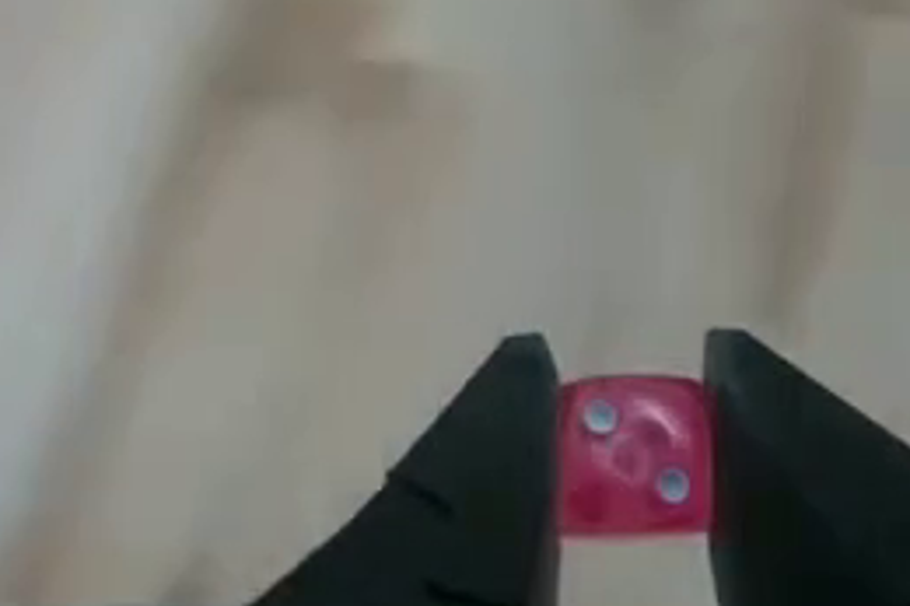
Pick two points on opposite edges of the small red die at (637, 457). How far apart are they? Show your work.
True size ~ 1.4 cm
Edges: (637, 376), (637, 537)
Apparent size = 537 - 376 = 161 px
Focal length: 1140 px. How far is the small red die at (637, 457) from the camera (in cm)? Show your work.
Depth = focal length * true size / apparent size = 1140 * 1.4 / 161 = 9.9 cm
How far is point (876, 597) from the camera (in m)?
0.06
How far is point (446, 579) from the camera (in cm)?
6.2
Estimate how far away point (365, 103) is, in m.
0.32
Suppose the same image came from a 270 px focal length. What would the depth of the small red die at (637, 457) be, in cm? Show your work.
Depth = focal length * true size / apparent size = 270 * 1.4 / 161 = 2.3 cm
